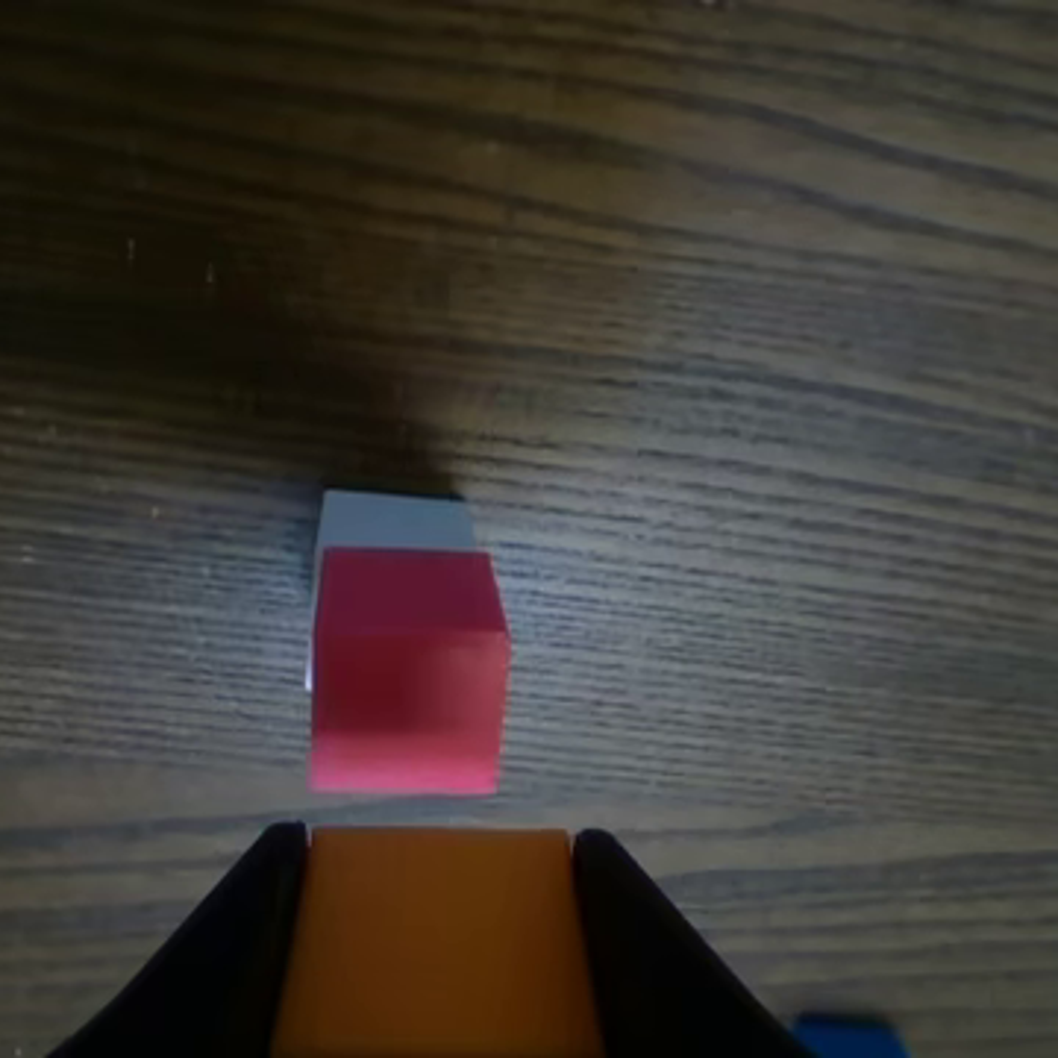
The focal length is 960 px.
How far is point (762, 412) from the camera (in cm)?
16.9
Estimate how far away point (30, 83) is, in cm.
14.4
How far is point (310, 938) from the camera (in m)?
0.080
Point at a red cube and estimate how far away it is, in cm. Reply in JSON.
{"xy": [409, 615], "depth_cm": 12.7}
